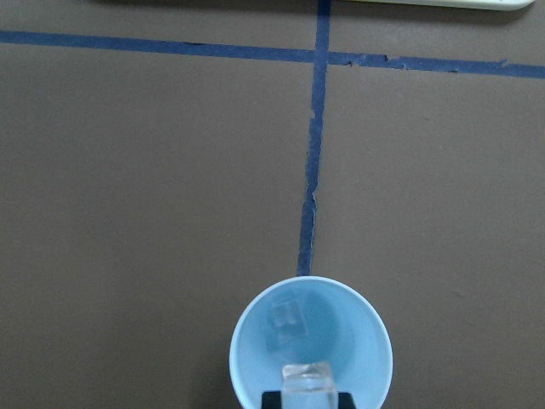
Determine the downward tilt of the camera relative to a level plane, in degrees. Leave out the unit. 83
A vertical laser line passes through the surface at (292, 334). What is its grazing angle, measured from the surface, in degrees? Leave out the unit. 89
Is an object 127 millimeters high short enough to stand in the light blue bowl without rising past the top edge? Nope.
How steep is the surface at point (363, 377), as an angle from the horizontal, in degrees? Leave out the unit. 82
